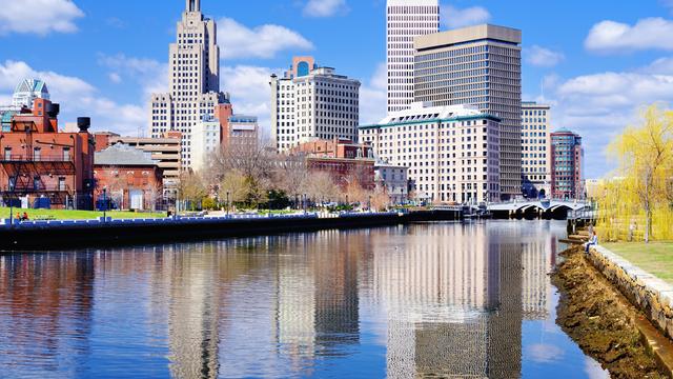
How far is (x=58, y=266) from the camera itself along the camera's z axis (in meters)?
59.1

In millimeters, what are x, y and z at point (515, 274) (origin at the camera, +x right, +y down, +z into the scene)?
(11977, 5655, 57062)

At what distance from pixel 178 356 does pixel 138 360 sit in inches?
53.7

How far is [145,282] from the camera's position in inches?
1951

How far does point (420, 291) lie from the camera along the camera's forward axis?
46406mm

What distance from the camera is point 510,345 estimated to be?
3117 cm

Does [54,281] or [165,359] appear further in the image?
[54,281]

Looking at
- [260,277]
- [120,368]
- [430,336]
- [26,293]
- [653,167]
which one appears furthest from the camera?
[653,167]

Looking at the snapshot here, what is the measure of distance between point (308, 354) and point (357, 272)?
93.1 feet

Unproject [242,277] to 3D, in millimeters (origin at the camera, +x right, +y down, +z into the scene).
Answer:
(-5829, 5438, 52906)

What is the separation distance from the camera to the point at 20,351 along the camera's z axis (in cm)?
2900

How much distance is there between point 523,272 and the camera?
5888 centimetres

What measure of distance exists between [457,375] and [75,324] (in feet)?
53.0

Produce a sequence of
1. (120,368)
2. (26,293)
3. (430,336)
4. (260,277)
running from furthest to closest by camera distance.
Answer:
(260,277)
(26,293)
(430,336)
(120,368)

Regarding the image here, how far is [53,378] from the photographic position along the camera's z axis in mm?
25469

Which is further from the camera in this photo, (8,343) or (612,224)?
(612,224)

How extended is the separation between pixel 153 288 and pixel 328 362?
67.9 ft

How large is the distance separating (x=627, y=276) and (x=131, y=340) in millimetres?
20651

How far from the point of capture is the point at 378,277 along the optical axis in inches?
2126

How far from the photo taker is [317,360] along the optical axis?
1113 inches

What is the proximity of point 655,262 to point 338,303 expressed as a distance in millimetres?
15119

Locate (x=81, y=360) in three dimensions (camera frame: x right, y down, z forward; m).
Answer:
(-8.29, 5.55, 27.77)

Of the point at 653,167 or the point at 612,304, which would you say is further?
the point at 653,167
